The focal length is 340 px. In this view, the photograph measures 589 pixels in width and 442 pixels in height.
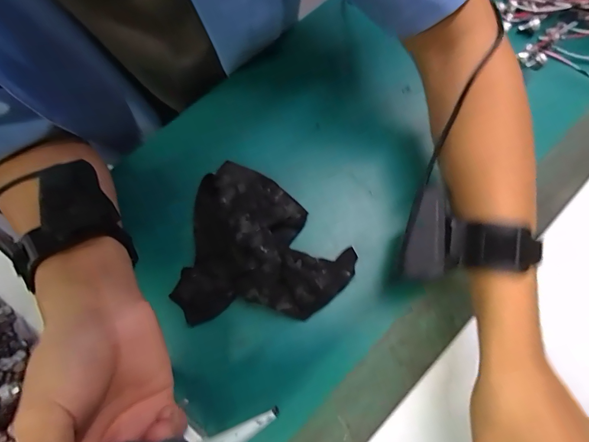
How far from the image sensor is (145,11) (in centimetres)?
26.9

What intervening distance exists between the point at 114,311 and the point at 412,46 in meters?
0.287

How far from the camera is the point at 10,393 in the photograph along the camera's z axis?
10.05 inches

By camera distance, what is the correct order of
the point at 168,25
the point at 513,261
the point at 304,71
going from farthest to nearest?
the point at 304,71 > the point at 168,25 > the point at 513,261

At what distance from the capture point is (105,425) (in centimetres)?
20.2

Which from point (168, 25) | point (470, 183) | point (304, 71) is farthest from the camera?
point (304, 71)

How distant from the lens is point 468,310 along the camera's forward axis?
0.313m

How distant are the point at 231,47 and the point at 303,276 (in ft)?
0.737

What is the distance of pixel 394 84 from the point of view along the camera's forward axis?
38.3cm

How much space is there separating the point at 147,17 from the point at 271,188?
16.5 centimetres

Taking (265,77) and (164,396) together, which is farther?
(265,77)

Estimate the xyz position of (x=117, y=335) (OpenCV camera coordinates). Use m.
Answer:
(-0.101, 0.066, 0.207)

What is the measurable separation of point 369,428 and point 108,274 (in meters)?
0.243

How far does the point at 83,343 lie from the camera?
190mm

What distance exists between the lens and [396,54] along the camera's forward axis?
0.376 meters

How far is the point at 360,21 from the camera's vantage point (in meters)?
0.390

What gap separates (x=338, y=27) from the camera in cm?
40.3

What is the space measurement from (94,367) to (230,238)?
0.137 metres

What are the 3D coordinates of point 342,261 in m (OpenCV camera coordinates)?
(0.045, 0.037, 0.308)

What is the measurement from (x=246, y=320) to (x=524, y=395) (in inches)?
8.80

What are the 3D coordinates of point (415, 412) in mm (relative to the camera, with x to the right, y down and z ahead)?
(112, 176, 306)

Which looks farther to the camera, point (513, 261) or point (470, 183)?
point (470, 183)

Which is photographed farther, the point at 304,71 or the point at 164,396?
the point at 304,71
